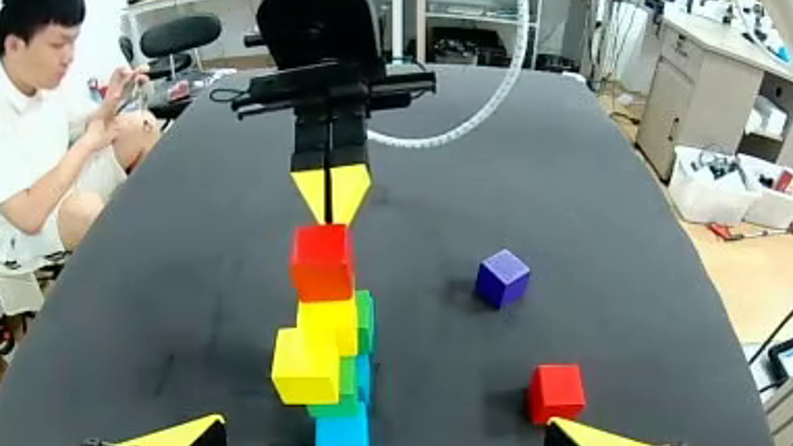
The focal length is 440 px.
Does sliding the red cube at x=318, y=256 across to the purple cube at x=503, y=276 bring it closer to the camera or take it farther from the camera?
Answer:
farther
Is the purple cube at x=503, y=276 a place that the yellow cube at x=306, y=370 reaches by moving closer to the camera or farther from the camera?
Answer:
farther
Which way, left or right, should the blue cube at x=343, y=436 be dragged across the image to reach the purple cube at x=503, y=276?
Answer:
right
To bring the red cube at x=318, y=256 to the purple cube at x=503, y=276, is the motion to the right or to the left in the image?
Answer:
right
